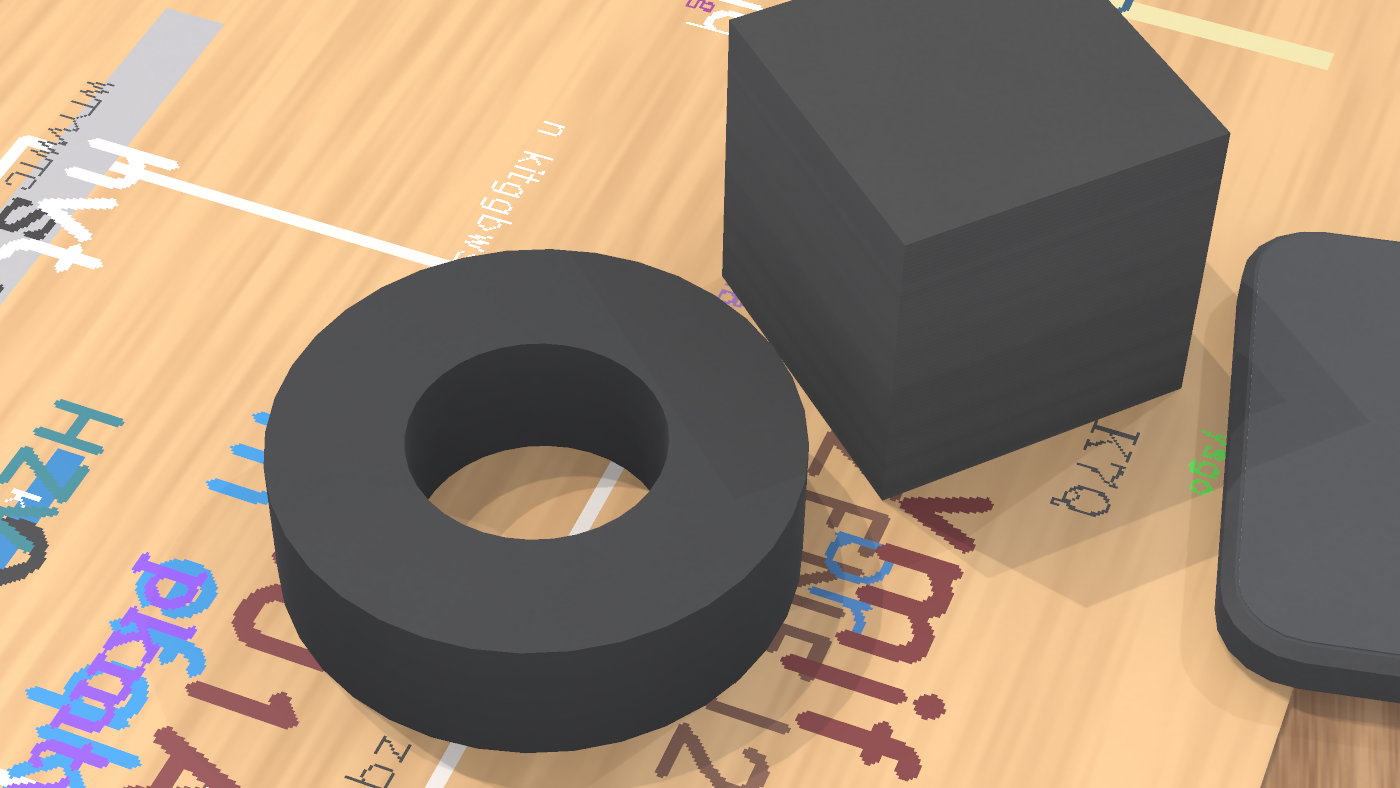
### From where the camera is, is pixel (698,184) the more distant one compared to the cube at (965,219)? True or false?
True

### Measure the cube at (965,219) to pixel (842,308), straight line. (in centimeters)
2.7cm

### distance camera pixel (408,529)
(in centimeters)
35.1cm

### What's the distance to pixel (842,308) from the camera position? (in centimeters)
37.2cm

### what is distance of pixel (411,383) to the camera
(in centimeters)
36.7cm

